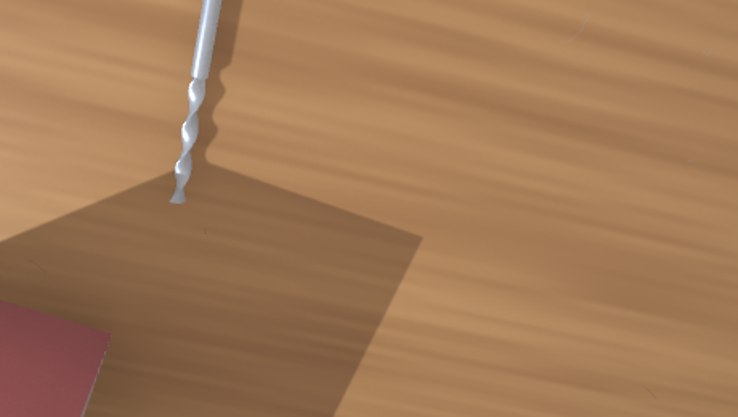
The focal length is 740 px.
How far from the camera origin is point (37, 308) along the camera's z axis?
0.172 m

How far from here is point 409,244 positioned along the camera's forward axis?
0.573ft

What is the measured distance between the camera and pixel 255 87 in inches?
6.10

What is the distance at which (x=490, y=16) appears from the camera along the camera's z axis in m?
0.154

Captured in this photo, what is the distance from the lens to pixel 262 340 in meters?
0.182

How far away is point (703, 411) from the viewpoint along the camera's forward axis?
20.4cm

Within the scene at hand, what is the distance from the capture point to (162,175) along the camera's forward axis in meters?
0.161

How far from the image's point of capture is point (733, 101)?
0.167 m
